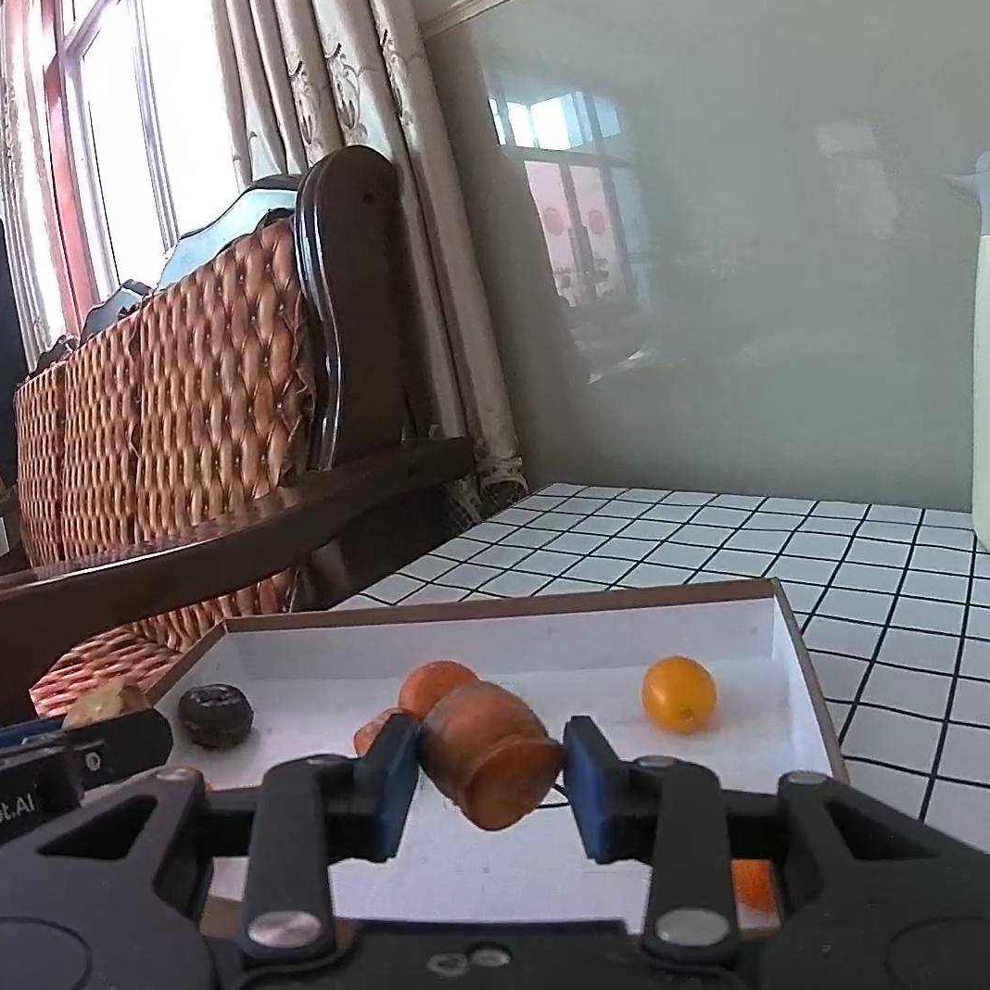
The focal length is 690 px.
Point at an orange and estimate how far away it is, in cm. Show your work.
Location: (680, 693)
Endpoints: (670, 731), (688, 658)
Span in pixels = √((688 - 670)² + (731 - 658)²) = 75 px
True span ≈ 3.4 cm
Depth = focal length × true span / span in pixels = 690 × 3.4 / 75 = 31.3 cm
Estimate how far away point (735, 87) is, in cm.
45.8
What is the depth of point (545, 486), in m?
0.77
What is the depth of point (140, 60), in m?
1.09
